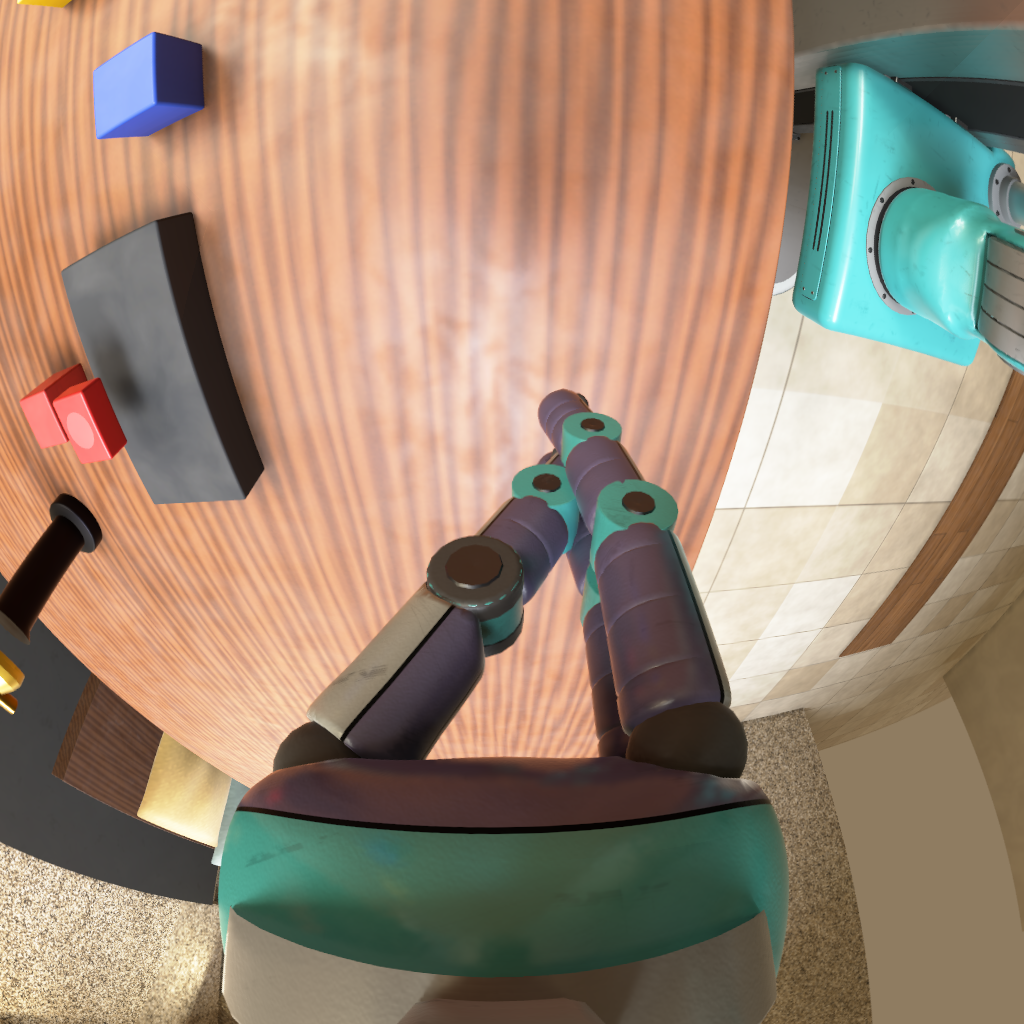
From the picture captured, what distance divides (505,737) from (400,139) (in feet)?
2.20

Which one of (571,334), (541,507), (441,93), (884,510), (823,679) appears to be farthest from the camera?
(823,679)

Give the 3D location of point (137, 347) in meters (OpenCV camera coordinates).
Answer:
(-0.211, -0.093, 0.176)

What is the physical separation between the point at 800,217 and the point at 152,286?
95.9 cm

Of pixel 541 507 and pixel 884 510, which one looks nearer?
pixel 541 507

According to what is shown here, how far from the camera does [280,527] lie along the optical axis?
31.4 centimetres

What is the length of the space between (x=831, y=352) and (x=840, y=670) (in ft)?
8.36

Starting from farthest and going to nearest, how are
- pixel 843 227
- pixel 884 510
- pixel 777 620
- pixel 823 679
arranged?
pixel 823 679 > pixel 777 620 > pixel 884 510 > pixel 843 227

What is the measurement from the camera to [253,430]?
25.7 centimetres

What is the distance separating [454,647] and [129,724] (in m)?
1.86

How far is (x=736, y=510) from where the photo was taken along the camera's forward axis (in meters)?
1.40

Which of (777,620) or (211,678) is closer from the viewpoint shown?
(211,678)

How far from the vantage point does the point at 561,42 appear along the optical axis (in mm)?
122

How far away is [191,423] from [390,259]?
0.15 metres

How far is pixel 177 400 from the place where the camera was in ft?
0.66

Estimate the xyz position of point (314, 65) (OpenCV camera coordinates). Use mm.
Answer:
(-95, -215, 120)

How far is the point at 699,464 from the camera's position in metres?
0.28

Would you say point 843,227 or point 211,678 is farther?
point 211,678

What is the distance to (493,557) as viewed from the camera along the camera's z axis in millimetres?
78

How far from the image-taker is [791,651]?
2.12 metres

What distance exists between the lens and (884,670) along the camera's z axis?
2.59 meters

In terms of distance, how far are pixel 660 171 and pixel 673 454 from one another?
175 millimetres

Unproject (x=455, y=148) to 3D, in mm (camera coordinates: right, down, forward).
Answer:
(-27, -171, 159)
